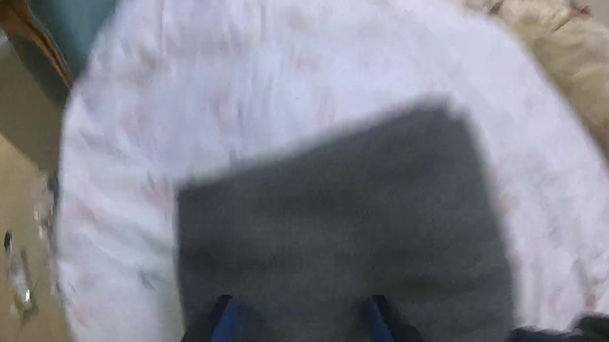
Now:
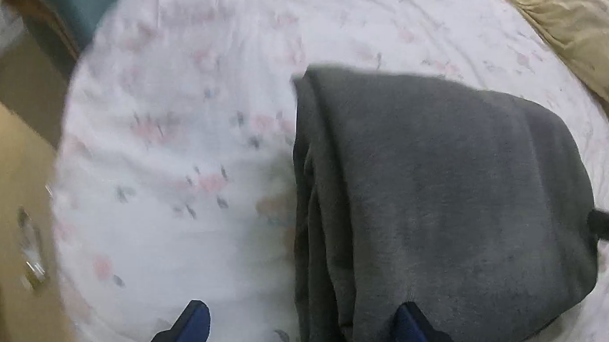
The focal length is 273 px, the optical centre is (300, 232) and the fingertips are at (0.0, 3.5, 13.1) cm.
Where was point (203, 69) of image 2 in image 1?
[224, 119]
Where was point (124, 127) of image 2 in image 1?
[136, 190]
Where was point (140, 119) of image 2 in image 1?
[155, 182]
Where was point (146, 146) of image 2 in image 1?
[165, 218]
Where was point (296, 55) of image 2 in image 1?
[324, 106]
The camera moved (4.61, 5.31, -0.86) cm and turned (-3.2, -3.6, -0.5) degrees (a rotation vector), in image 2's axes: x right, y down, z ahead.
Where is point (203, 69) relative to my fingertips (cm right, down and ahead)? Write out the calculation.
Same point in image 1: (224, 119)
Lens distortion: too large to triangulate
Estimated depth ≈ 23.8 cm
Right of the camera ≈ -10.2 cm
Down from the camera ≈ -17.2 cm
Offset = (right, down, depth) - fingertips = (-10.2, -17.2, 23.8) - (0.0, 3.5, 13.1) = (-10.2, -20.7, 10.7) cm
Between the fingers? no
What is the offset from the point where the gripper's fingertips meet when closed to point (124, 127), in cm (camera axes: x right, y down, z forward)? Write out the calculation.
Same point in image 1: (136, 190)
Lens distortion: too large to triangulate
Estimated depth ≈ 21.0 cm
Right of the camera ≈ -17.0 cm
Down from the camera ≈ -10.2 cm
Offset = (right, down, depth) - fingertips = (-17.0, -10.2, 21.0) - (0.0, 3.5, 13.1) = (-17.0, -13.7, 7.9) cm
Between the fingers? no
